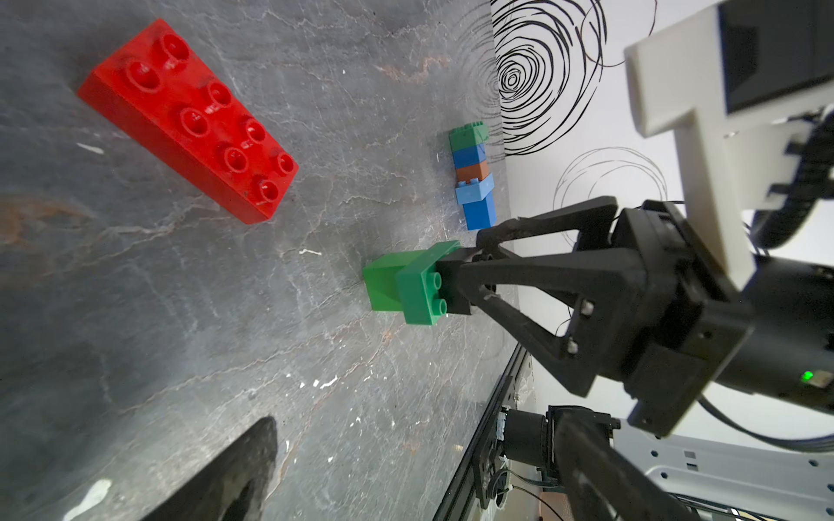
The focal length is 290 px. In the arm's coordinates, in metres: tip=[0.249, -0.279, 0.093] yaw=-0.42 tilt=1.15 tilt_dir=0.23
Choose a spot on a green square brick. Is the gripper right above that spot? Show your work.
Green square brick: pixel (379, 289)
Spot straight below the gripper: (256, 389)
Gap right in the picture ≈ 0.078 m
Gap up in the picture ≈ 0.045 m
Picture right, in the arm's axes = (cos(yaw), sin(yaw)) = (cos(-0.42), sin(-0.42)) = (0.913, -0.408)
Picture up, in the arm's axes = (-sin(yaw), cos(yaw)) = (0.408, 0.913)
Move = gap right × picture right + gap up × picture up = 0.078 × (0.913, -0.408) + 0.045 × (0.408, 0.913) = (0.090, 0.009) m
New position = tip + move = (0.249, -0.279) + (0.090, 0.009) = (0.339, -0.270) m
Distance to move = √(0.090² + 0.009²) = 0.090 m
Lined up (within 0.02 m)? 0.090 ≥ 0.02, so no
